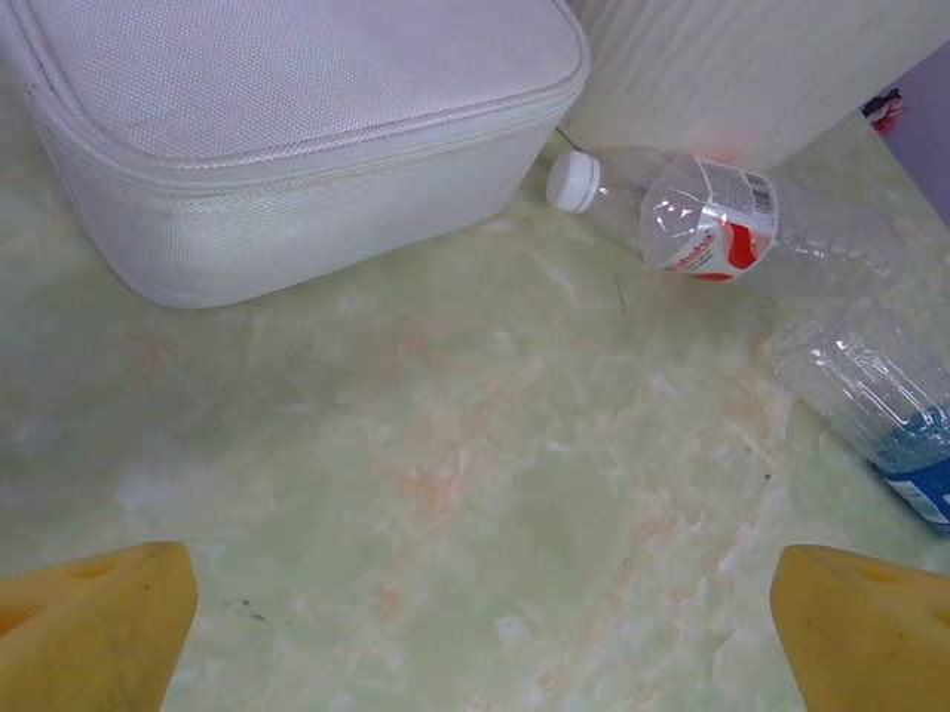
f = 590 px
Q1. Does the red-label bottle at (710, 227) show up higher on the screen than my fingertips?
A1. yes

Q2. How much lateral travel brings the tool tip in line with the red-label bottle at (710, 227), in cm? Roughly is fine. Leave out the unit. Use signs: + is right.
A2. 12

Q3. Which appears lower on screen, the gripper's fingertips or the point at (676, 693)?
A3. the point at (676, 693)

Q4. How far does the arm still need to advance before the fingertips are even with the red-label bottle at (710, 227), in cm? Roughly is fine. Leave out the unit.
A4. 24

